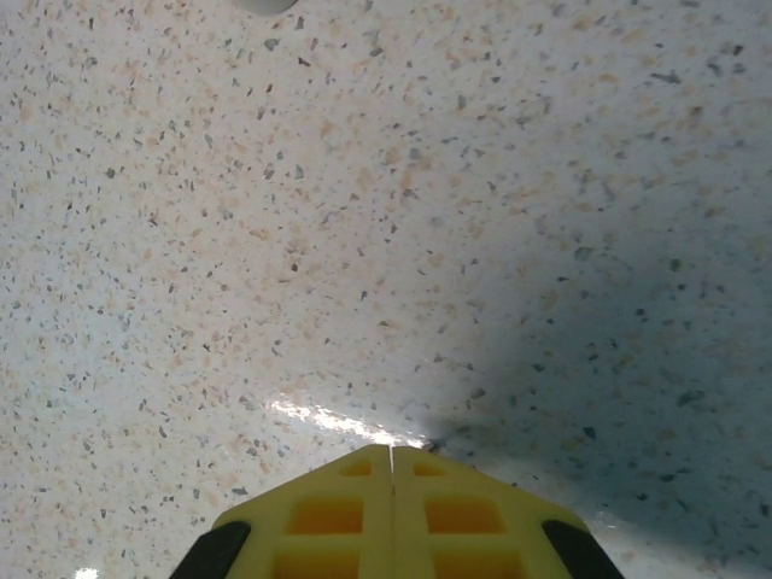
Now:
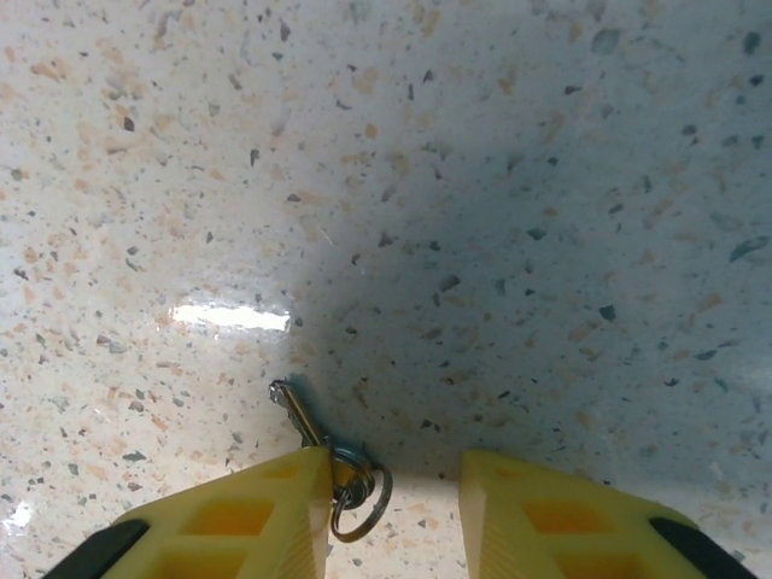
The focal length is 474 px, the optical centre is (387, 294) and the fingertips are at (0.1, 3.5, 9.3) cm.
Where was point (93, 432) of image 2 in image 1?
[218, 466]
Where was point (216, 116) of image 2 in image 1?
[345, 269]
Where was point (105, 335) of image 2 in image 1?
[245, 396]
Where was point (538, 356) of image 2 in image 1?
[538, 458]
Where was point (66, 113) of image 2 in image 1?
[261, 258]
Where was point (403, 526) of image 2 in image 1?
out of view
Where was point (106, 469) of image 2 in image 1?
[218, 498]
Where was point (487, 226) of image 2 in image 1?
[505, 357]
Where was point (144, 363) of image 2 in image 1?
[265, 420]
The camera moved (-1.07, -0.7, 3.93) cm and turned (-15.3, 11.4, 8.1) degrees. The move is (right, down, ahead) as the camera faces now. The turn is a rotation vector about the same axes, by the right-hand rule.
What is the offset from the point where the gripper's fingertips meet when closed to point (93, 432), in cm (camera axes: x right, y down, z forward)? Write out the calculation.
Match in image 1: (218, 466)
Lens distortion: small
With the camera's turn undone = (218, 466) rotated by (15.3, -11.4, -8.1) degrees = (137, 370)
Parallax in y = 370 − 432 = -62 px
Pixels from centre = 370 − 294 = 76 px
Depth = (focal length × move down − pixels from centre × move ahead) / parallax = (474 × (-0.7) − 76 × 3.93) / (-62) = (-331.8 − 298.68) / (-62) = -630.48 / (-62) = 10.2 cm
Right of the camera = (x − centre x) × depth / focal length = (93 − 387) × 10.2 / 474 = -6.3 cm
Down from the camera = (y − centre y) × depth / focal length = (432 − 294) × 10.2 / 474 = 3.0 cm
Offset = (right, down, depth) − fingertips = (-6.3, 3.0, 10.2) − (0.1, 3.5, 9.3) = (-6.4, -0.5, 0.9) cm
Between the fingers? no
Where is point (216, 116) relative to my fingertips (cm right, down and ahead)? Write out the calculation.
Match in image 1: (345, 269)
Lens distortion: small
With the camera's turn undone = (345, 269) rotated by (15.3, -11.4, -8.1) degrees = (229, 147)
Parallax in y = 147 − 116 = 31 px
Pixels from centre = 147 − 294 = -147 px
Depth = (focal length × move down − pixels from centre × move ahead) / parallax = (474 × (-0.7) − (-147) × 3.93) / 31 = (-331.8 − (-577.71)) / 31 = 245.91 / 31 = 7.9 cm
Right of the camera = (x − centre x) × depth / focal length = (216 − 387) × 7.9 / 474 = -2.9 cm
Down from the camera = (y − centre y) × depth / focal length = (116 − 294) × 7.9 / 474 = -3.0 cm
Offset = (right, down, depth) − fingertips = (-2.9, -3.0, 7.9) − (0.1, 3.5, 9.3) = (-3.0, -6.5, -1.4) cm
Between the fingers? no
